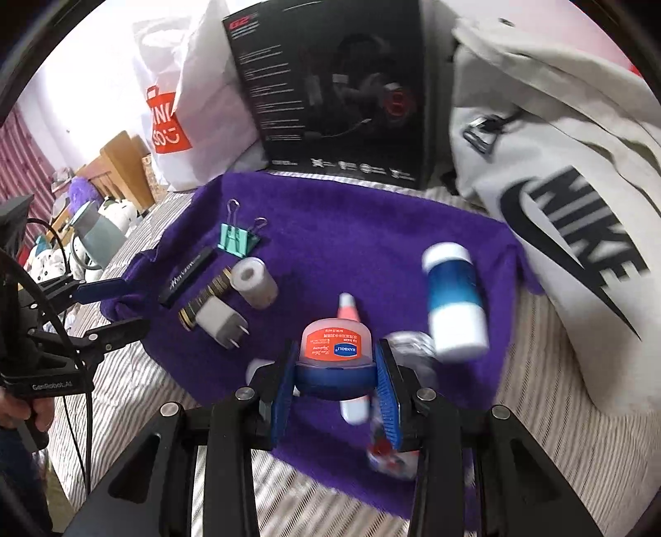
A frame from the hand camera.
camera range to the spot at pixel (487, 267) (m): 0.168
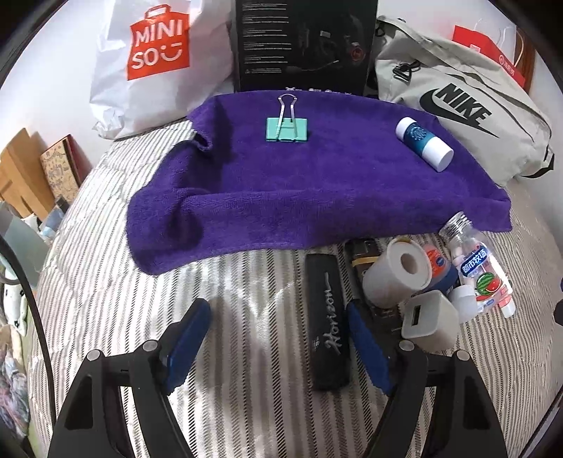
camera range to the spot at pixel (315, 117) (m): 0.242
